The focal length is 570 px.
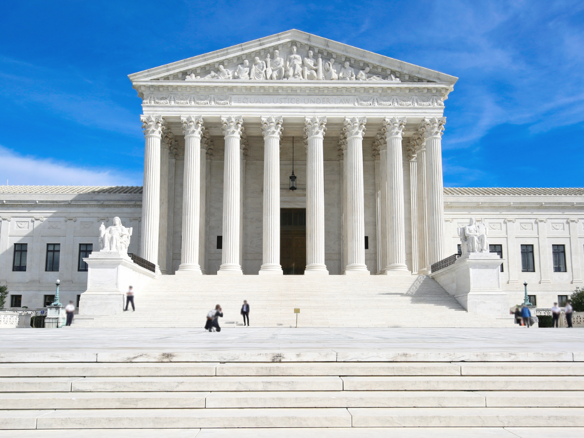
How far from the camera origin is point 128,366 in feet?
32.5

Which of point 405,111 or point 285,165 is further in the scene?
point 285,165

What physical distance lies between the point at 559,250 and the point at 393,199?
18.7 metres

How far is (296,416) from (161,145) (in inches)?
1492

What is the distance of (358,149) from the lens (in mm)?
41750

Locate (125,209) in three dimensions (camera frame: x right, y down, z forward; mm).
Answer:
(-14563, -843, 49531)

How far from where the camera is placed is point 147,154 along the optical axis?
4109 cm

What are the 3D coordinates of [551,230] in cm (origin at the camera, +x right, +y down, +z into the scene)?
(2290, 100, 4997)

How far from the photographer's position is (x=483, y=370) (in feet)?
32.5

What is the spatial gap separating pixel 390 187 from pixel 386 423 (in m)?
33.9

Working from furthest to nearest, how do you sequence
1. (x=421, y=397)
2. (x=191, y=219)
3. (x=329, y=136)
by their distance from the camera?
1. (x=329, y=136)
2. (x=191, y=219)
3. (x=421, y=397)

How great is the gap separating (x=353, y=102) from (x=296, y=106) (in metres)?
4.28

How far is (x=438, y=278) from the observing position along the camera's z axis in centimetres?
3788

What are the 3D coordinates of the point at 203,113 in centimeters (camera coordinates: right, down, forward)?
(-654, -777, 4172)

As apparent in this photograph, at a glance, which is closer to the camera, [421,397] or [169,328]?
[421,397]

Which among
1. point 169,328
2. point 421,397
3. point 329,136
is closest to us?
point 421,397

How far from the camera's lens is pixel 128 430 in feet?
27.4

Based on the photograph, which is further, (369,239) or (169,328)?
(369,239)

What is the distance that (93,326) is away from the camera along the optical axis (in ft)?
94.0

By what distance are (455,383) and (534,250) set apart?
145 ft

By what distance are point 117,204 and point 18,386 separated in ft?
136

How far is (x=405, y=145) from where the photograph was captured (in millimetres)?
47531

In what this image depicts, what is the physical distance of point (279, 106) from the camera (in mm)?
42062
